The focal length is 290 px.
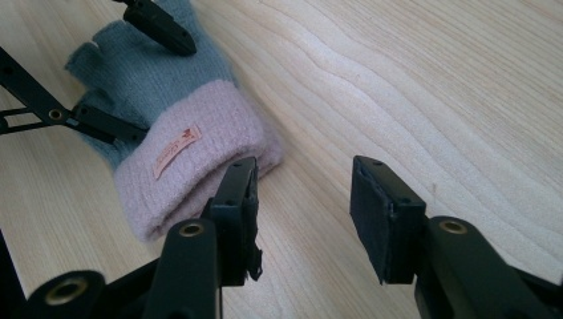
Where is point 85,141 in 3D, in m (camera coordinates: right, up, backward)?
(-0.131, 0.013, -0.192)

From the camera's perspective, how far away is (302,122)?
0.553 feet

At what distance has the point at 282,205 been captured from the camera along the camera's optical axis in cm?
15.7

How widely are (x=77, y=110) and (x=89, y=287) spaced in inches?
5.30

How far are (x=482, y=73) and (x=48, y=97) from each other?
0.225 metres

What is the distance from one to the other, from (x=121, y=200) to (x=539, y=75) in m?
0.226

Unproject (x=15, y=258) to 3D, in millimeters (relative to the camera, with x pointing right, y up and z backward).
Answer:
(-167, -62, -180)

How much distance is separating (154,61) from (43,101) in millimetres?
69

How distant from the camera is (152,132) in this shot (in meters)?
0.151

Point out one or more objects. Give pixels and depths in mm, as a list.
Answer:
- grey-and-pink glove [175,125]: 143 mm

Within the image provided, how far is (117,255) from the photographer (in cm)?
16.7

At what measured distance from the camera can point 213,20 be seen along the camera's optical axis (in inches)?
7.96

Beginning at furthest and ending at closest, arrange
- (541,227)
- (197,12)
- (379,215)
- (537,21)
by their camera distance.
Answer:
1. (197,12)
2. (537,21)
3. (541,227)
4. (379,215)

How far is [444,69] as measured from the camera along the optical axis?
162mm

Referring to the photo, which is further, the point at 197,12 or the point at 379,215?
the point at 197,12

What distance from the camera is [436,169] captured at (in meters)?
0.148

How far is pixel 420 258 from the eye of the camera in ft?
0.238
